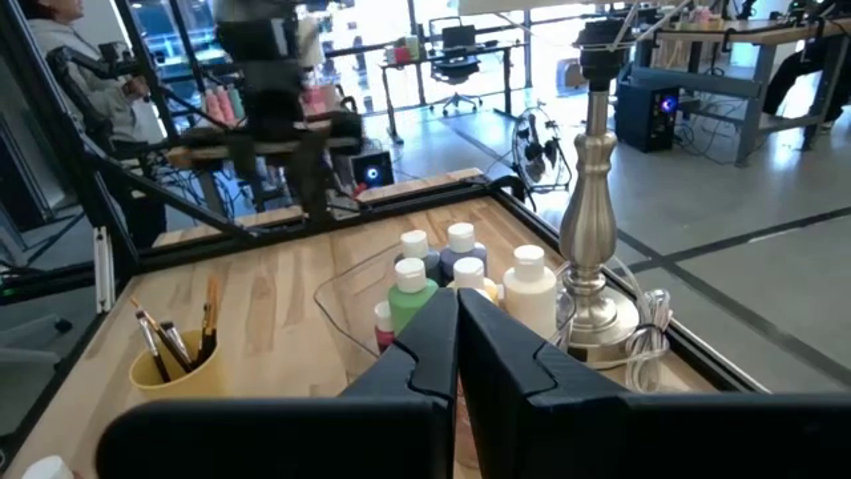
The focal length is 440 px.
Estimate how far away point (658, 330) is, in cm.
46.9
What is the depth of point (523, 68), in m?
4.620
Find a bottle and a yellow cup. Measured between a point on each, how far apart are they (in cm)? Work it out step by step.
Bottle: at (462, 248), depth ≈ 44.4 cm
Yellow cup: at (202, 383), depth ≈ 40.7 cm
Offset across the image ≈ 27.9 cm
Depth offset = 44.4 − 40.7 = 3.7 cm
Distance = √(offset across the image² + depth offset²) = √(27.9² + 3.7²) = 28.1 cm
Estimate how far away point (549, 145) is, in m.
2.654
